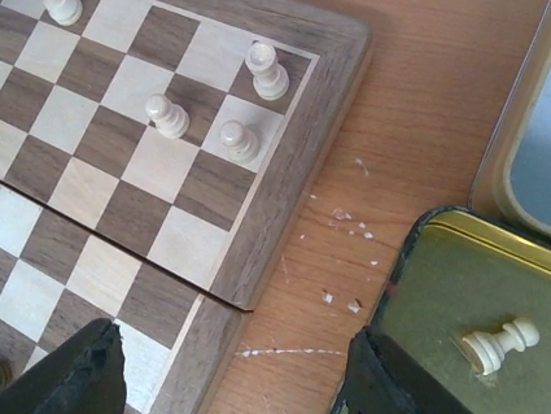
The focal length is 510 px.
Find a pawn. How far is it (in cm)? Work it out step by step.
Position in the image: (485, 349)
Edge pixels: (468, 358), (537, 330)
Size in the image = sqrt((537 - 468)^2 + (358 - 330)^2) = 74 px
Real size ≈ 3.0 cm
Distance from the camera = focal length * real size / size in the image = 510 * 3.0 / 74 = 20.7 cm
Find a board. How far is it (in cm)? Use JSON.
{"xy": [39, 101], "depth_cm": 27.0}
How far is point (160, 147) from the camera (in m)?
0.247
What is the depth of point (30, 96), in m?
0.273
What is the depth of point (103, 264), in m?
0.240
